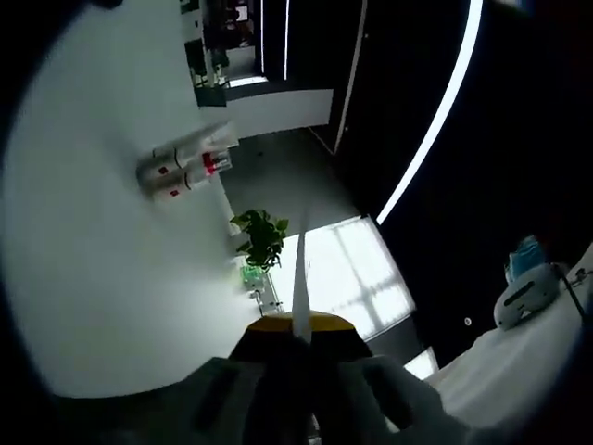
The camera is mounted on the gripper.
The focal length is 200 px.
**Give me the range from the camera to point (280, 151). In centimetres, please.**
361.1

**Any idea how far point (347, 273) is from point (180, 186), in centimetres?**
260.1

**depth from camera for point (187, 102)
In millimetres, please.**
626

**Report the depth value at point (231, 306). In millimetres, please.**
644

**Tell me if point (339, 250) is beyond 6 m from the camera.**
No

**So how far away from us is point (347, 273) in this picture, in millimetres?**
2609

